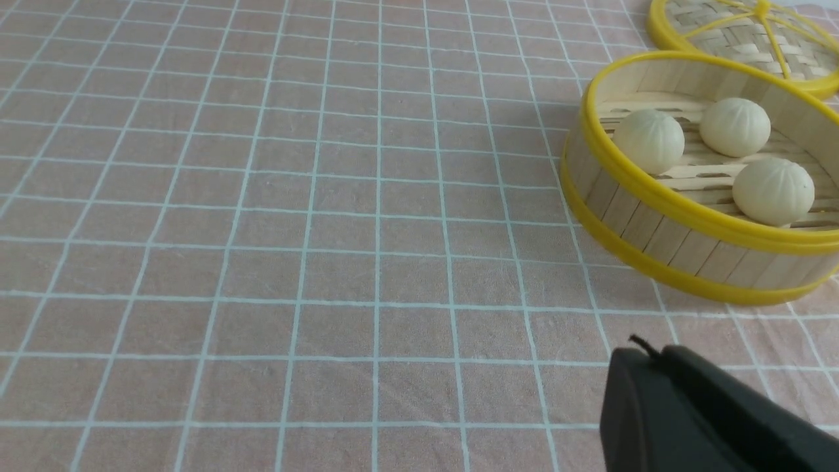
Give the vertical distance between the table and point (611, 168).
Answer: 5.6 cm
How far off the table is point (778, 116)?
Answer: 3.9 cm
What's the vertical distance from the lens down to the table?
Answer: 30.2 cm
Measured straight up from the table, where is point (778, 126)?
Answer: 3.1 cm
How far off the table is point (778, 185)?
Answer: 5.7 cm
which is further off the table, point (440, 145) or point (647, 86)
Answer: point (647, 86)
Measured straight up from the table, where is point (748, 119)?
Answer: 5.8 cm
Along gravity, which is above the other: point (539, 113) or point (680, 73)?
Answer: point (680, 73)
